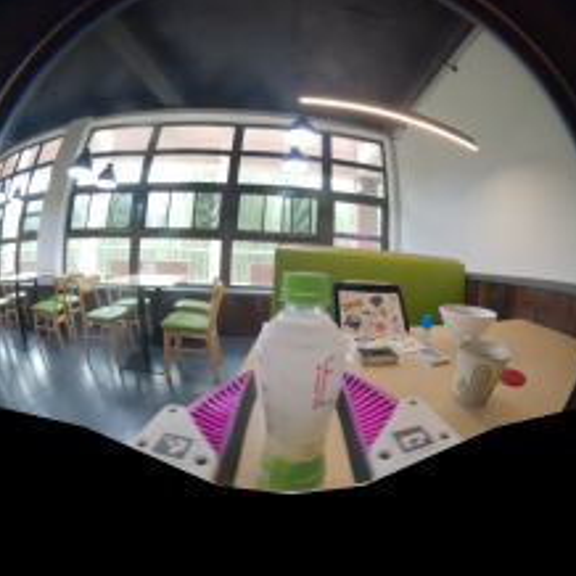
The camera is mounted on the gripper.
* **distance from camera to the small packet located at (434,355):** 1.5 ft
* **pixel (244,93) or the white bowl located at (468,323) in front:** The white bowl located at (468,323)
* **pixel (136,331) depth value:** 7.0 ft
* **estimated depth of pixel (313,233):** 10.9 ft
